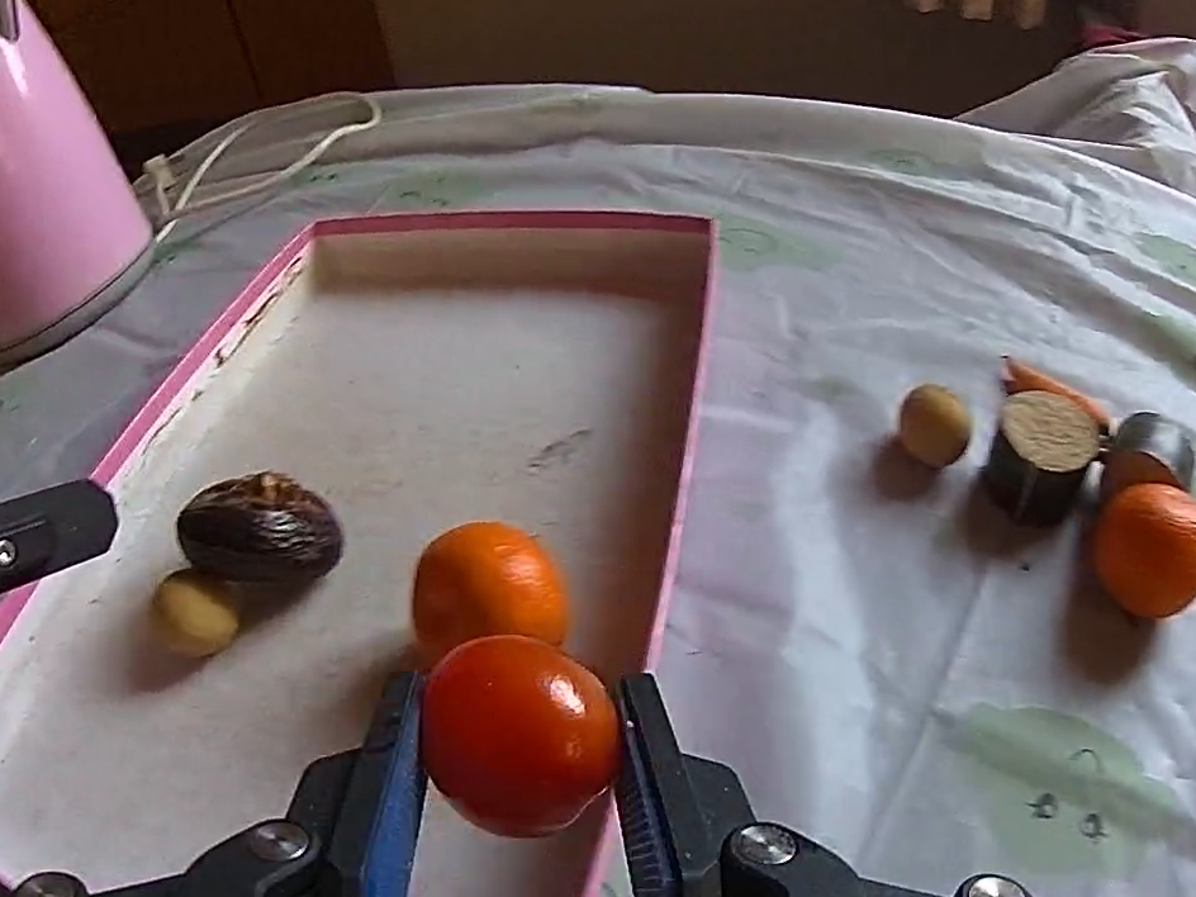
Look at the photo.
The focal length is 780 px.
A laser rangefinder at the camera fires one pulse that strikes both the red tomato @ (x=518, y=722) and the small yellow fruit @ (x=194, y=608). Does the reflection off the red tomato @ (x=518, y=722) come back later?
No

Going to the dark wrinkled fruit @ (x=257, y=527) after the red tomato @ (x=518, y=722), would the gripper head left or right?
Left

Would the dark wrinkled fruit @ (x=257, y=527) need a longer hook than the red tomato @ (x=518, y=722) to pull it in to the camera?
Yes

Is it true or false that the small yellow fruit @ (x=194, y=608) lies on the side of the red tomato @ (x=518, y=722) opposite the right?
True

